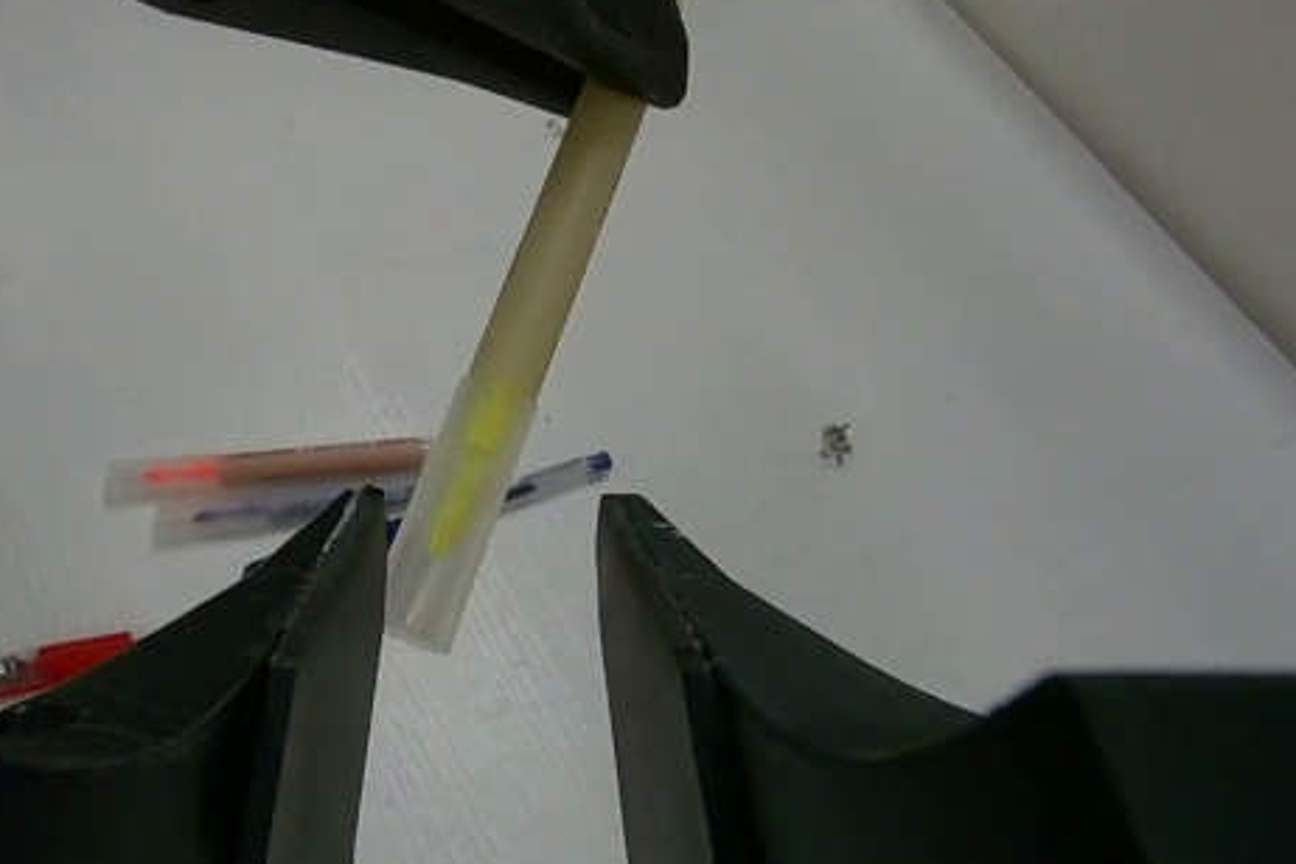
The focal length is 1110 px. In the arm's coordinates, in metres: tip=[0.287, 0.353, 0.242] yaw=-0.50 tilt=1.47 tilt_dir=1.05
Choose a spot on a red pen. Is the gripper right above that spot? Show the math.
Red pen: at (12, 674)
Going straight down, the gripper lands at: (467, 563)
Error right in the image ~ -0.109 m
Error up in the image ~ 0.049 m, ignoring height (the point only appears below the landing spot because of the viewpoint)
Image right, in the arm's axes = (cos(yaw), sin(yaw)) = (cos(-0.50), sin(-0.50)) = (0.878, -0.479)
Image up, in the arm's axes = (-sin(yaw), cos(yaw)) = (0.479, 0.878)
Move = error right * image right + error up * image up = -0.109 * (0.878, -0.479) + 0.049 * (0.479, 0.878) = (-0.072, 0.095) m
Goal = tip + move = (0.287, 0.353) + (-0.072, 0.095) = (0.215, 0.448) m
Distance to move = sqrt((-0.072)**2 + 0.095**2) = 0.119 m
Lined up (within 0.02 m)? 0.119 >= 0.02, so no
